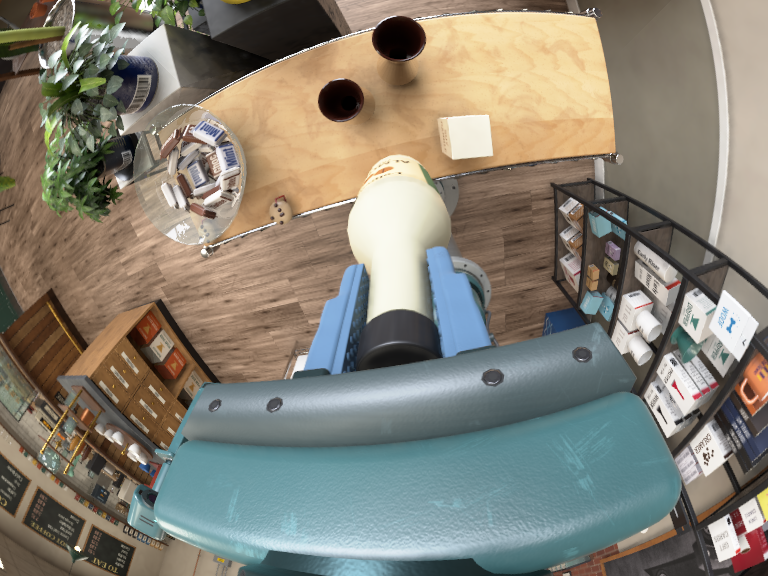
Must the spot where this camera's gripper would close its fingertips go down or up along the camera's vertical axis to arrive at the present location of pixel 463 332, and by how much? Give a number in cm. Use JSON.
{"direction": "down", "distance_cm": 2.1}

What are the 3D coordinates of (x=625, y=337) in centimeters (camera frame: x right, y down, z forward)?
(95.4, 19.6, 89.7)

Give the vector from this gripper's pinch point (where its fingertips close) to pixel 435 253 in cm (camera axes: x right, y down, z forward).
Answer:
(1.6, -0.8, -1.6)

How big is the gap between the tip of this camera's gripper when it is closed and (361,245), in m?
0.038

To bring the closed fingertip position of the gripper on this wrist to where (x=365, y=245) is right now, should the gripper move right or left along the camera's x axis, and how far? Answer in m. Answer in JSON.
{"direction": "left", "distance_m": 0.019}

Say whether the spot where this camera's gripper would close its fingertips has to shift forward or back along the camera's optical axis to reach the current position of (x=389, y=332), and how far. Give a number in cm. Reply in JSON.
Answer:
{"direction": "back", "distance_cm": 5.8}

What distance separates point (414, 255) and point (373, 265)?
2.1 cm

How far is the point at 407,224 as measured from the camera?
6.46 inches

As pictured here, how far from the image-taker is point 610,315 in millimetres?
1155

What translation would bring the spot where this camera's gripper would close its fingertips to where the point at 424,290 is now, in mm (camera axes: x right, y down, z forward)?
(9, 9, -29)

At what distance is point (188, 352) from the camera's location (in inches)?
75.68

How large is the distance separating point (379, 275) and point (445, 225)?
0.074 meters

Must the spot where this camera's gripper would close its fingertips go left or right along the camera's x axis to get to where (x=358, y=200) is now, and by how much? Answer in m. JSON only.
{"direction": "left", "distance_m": 0.025}

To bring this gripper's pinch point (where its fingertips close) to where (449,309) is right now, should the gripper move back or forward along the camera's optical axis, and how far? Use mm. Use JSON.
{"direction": "back", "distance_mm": 53}

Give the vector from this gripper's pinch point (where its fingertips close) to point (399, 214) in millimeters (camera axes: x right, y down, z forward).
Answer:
(1, -34, 15)

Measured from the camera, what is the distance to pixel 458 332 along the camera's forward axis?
0.289 feet

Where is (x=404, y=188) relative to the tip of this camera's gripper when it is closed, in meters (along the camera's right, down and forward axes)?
(0.005, -0.055, 0.028)

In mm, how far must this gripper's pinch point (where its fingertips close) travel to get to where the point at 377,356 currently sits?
67

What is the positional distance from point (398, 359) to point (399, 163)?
20.6 cm

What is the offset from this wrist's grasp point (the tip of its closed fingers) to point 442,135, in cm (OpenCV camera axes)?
(8.4, -23.1, 26.8)
